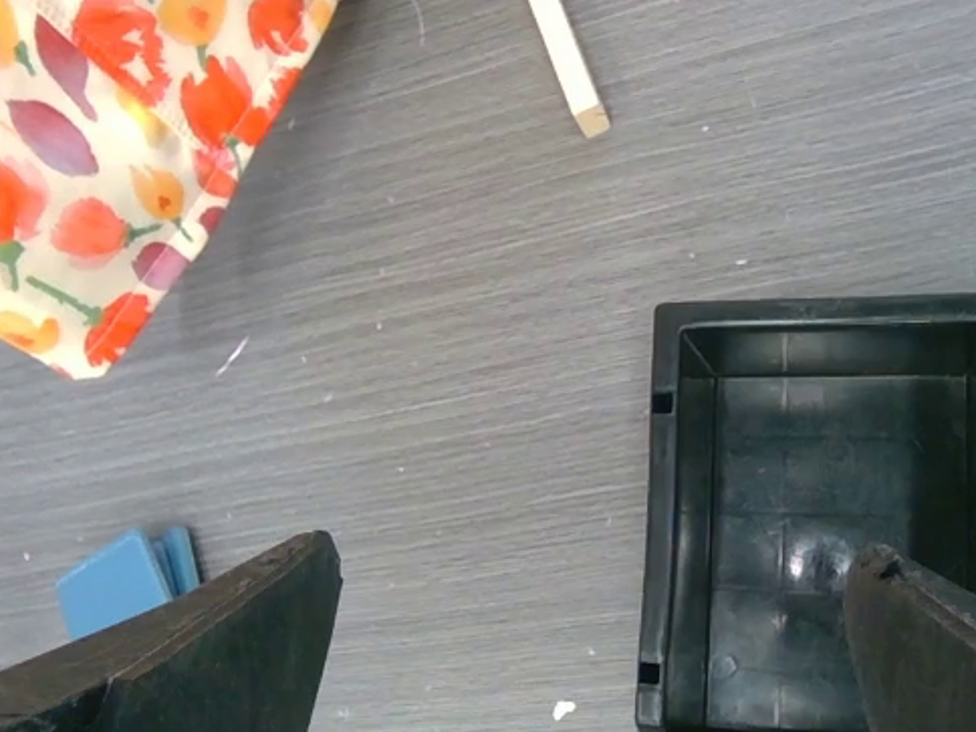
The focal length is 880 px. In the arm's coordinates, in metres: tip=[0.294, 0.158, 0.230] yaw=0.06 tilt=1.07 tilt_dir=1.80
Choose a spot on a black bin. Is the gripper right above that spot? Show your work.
Black bin: pixel (843, 408)
Spot straight below the gripper: (752, 589)
Offset right in the image ≈ 0.039 m
Offset up in the image ≈ 0.072 m
Image right, in the arm's axes = (cos(yaw), sin(yaw)) = (cos(0.06), sin(0.06)) = (0.998, 0.060)
Image up, in the arm's axes = (-sin(yaw), cos(yaw)) = (-0.060, 0.998)
Move = offset right · image right + offset up · image up = 0.039 · (0.998, 0.060) + 0.072 · (-0.060, 0.998) = (0.035, 0.074) m
Target = tip + move = (0.294, 0.158) + (0.035, 0.074) = (0.329, 0.232) m
Distance to move = √(0.035² + 0.074²) = 0.082 m
Lined up (within 0.02 m)? 0.082 ≥ 0.02, so no
